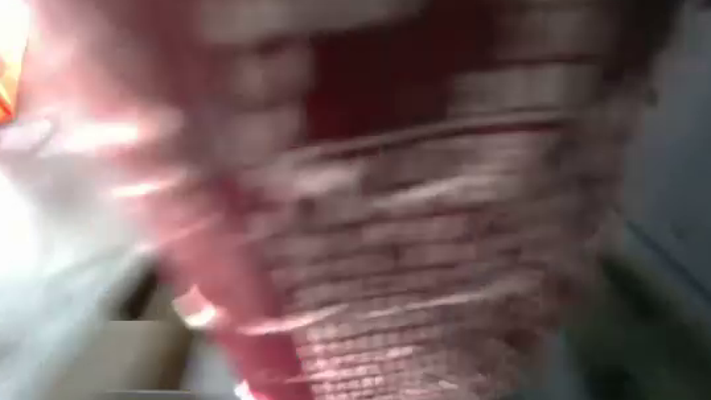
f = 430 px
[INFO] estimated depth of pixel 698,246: 11.7 cm
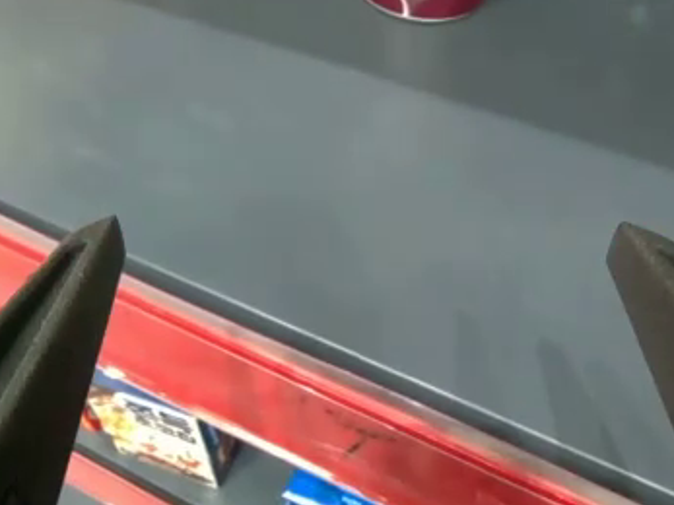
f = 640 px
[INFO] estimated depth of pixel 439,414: 22.3 cm
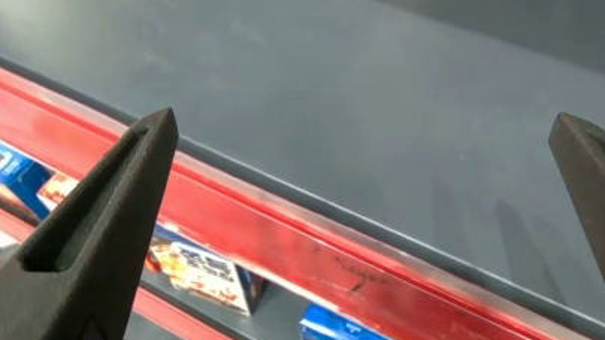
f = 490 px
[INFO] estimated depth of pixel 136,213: 10.0 cm
